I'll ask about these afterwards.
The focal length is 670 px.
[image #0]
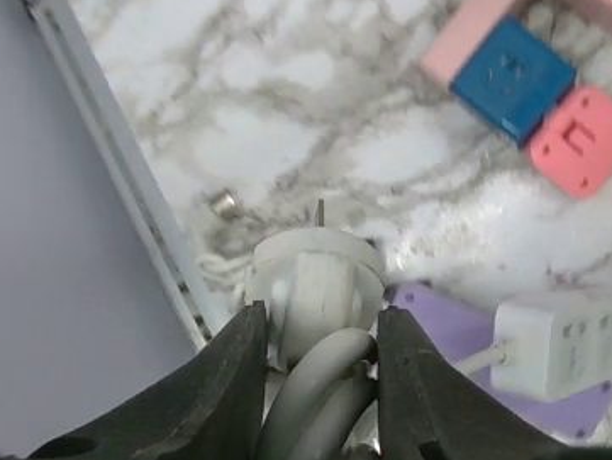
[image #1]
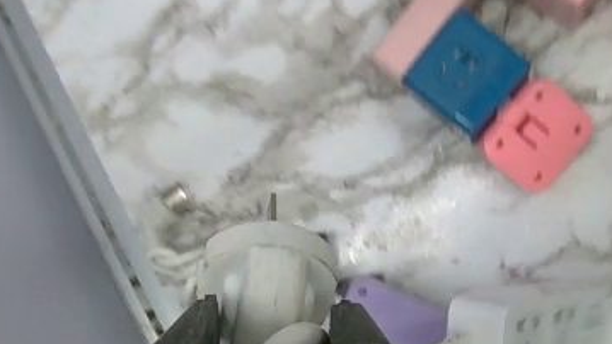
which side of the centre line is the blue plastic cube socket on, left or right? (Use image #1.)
Right
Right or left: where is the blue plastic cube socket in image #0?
Right
